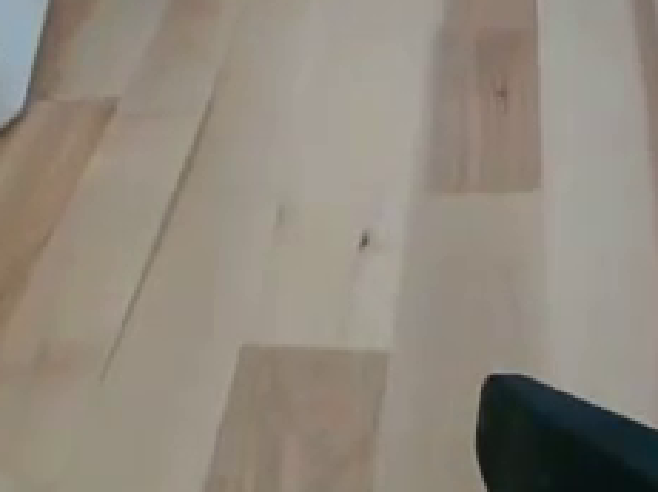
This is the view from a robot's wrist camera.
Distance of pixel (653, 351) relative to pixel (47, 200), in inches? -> 8.9 in
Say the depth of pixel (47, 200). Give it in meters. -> 0.365 m
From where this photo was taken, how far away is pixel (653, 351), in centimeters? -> 27.8 cm
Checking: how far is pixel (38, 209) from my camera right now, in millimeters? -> 361 mm
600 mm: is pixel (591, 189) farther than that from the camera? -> no
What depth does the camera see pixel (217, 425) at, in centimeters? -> 27.3 cm
